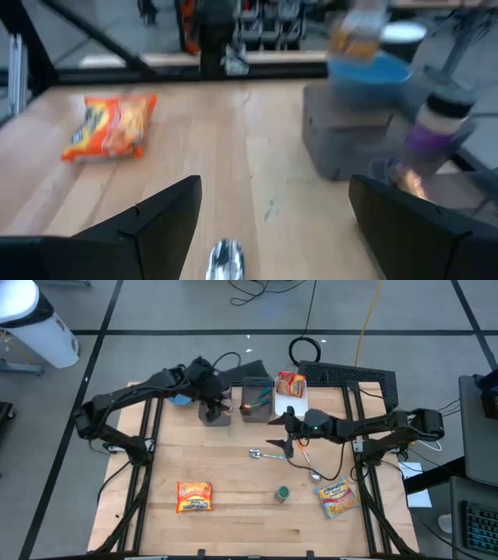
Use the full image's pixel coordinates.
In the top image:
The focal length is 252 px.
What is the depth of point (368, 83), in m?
0.418
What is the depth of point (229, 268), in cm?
23.0
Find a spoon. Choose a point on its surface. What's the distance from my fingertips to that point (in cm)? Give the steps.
Where the fingertips would meet: pixel (275, 183), depth ≈ 10.9 cm
Spoon: pixel (225, 256), depth ≈ 23.5 cm
Ahead = object depth − fingertip depth = 23.5 − 10.9 = 12.6 cm
Right of the fingertips ≈ -3.3 cm
Down from the fingertips ≈ 9.0 cm
Total distance = √(ahead² + right² + down²) = √(12.6² + (-3.3)² + 9.0²) = 15.8 cm
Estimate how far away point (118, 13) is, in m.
4.223
